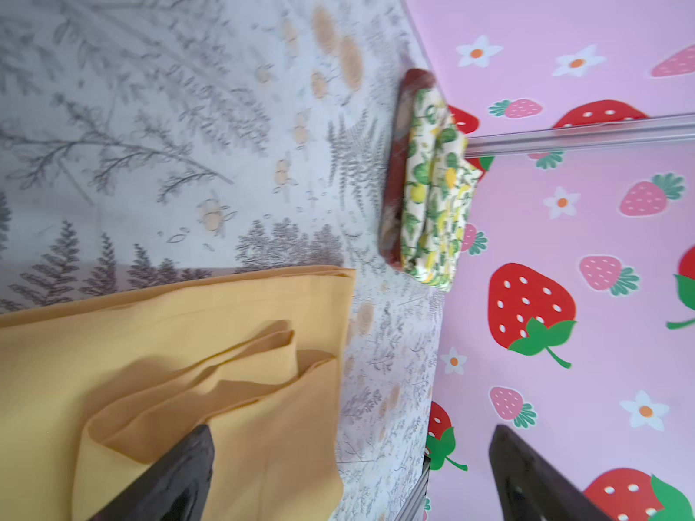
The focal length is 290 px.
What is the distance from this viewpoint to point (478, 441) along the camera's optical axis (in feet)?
2.123

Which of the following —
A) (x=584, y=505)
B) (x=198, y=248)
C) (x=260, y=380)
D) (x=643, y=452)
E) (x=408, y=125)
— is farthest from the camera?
(x=643, y=452)

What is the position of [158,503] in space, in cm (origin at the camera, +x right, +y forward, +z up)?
(-4.3, 6.6, -5.3)

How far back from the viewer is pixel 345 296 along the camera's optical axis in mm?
255

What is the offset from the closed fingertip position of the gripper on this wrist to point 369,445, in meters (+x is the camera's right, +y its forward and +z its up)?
(0.028, 0.295, -0.182)

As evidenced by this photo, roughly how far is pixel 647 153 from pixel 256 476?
2.598 feet

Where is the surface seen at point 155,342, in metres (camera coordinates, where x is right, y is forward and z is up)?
(-0.094, 0.143, -0.038)

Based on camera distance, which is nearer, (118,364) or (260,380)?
(118,364)

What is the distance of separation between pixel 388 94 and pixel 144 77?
0.842 feet

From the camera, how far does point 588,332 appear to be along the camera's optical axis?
0.560m

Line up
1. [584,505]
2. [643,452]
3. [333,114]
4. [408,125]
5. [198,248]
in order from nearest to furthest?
[584,505]
[198,248]
[333,114]
[408,125]
[643,452]

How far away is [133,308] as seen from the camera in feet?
0.434

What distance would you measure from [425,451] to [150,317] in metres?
0.766

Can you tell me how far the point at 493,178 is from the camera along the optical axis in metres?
0.691

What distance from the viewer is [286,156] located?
21.4 centimetres

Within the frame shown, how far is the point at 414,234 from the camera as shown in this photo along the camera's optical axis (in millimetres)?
314

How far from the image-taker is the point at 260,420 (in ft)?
0.613

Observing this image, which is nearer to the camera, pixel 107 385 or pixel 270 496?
pixel 107 385

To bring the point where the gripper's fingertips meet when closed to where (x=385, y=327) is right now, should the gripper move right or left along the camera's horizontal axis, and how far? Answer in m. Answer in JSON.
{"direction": "right", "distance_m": 0.050}

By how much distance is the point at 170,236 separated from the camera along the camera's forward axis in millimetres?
153

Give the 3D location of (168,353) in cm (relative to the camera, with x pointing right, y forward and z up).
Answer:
(-9.1, 14.9, -4.5)

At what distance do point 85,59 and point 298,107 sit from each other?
0.123 m

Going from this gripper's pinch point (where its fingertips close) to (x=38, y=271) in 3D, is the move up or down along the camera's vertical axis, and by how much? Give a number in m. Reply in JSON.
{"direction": "up", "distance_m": 0.051}

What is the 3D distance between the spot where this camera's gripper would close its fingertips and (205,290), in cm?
11.2

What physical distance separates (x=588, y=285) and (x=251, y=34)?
0.689 m

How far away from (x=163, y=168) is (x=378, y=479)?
1.554 ft

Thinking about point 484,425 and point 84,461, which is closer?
point 84,461
